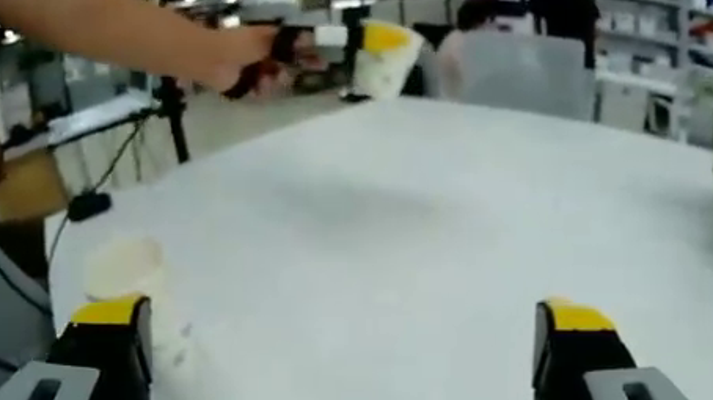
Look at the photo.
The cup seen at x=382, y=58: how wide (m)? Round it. roughly 0.06 m
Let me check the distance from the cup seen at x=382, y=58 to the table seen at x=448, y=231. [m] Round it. roughly 0.23 m
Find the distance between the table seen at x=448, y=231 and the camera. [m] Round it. roughly 0.40 m
